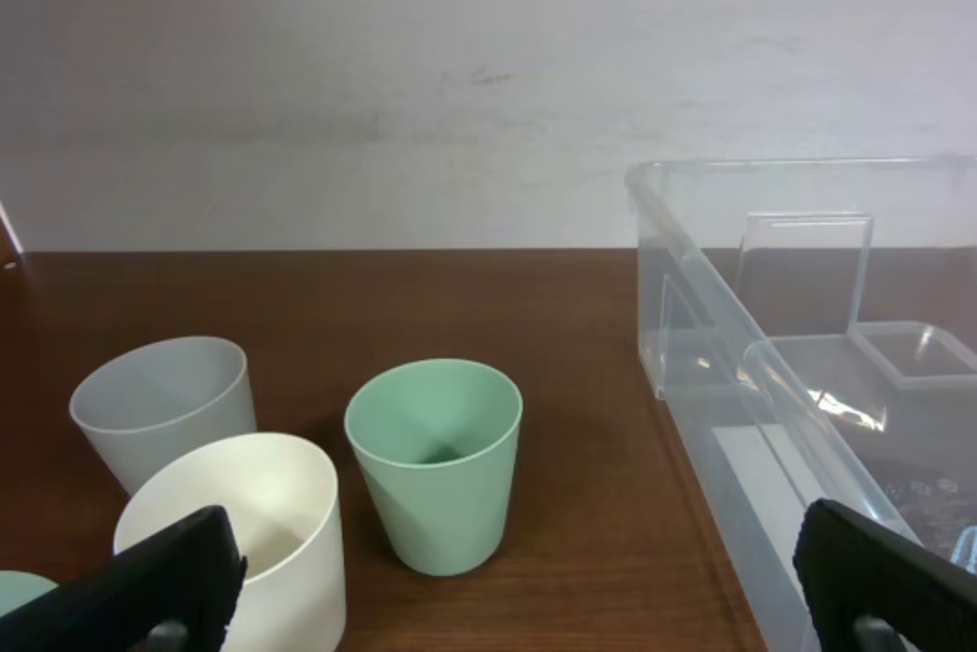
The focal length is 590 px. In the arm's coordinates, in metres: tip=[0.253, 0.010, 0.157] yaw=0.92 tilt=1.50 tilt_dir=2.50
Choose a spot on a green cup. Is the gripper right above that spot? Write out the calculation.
Green cup: pixel (433, 415)
Where the gripper would land: below the image
Error right in the image ≈ -0.048 m
Error up in the image ≈ 0.174 m
Image right, in the arm's axes = (cos(yaw), sin(yaw)) = (cos(0.92), sin(0.92)) = (0.606, 0.796)
Image up, in the arm's axes = (-sin(yaw), cos(yaw)) = (-0.796, 0.606)
Move = error right × image right + error up × image up = -0.048 × (0.606, 0.796) + 0.174 × (-0.796, 0.606) = (-0.168, 0.067) m
Goal = tip + move = (0.253, 0.010) + (-0.168, 0.067) = (0.085, 0.077) m
Length of the move = √((-0.168)² + 0.067²) = 0.181 m
Lined up (within 0.02 m)? 0.181 ≥ 0.02, so no
